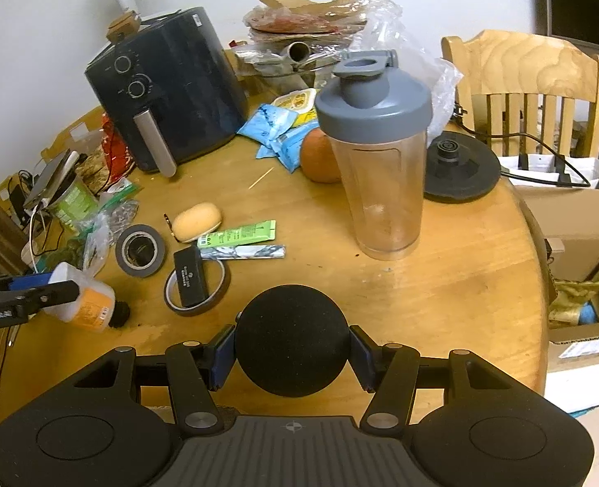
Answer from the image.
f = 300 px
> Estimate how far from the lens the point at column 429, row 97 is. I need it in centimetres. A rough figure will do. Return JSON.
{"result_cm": 19}
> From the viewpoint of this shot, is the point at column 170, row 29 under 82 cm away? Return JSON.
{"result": true}
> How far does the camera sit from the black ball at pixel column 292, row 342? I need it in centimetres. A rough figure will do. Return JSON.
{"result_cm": 12}
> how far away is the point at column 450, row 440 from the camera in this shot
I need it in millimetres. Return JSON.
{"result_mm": 47}
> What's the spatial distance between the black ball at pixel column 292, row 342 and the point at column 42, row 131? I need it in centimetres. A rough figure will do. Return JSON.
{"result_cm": 121}
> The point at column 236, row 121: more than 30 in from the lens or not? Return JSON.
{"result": false}
